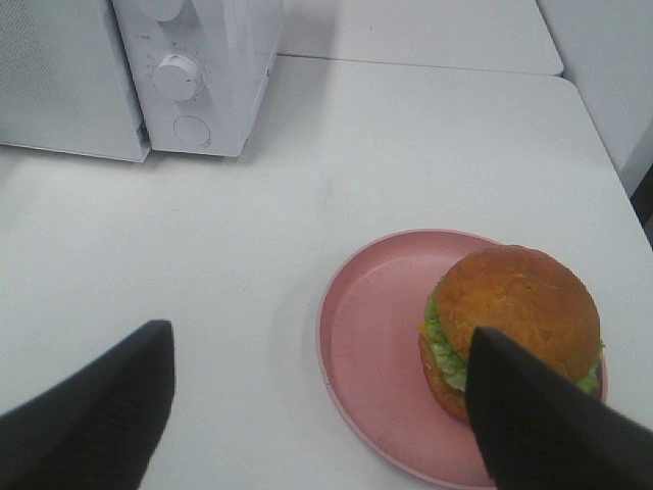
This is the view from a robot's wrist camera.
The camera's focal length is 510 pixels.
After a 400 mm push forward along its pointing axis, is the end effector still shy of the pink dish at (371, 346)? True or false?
False.

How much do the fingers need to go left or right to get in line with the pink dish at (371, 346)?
3.9 cm to the right.

